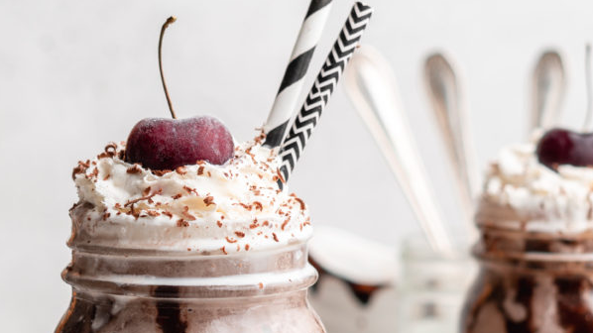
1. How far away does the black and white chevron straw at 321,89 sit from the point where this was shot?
about 643 mm
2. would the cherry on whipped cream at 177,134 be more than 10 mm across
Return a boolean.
true
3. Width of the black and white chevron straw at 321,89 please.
about 6 mm
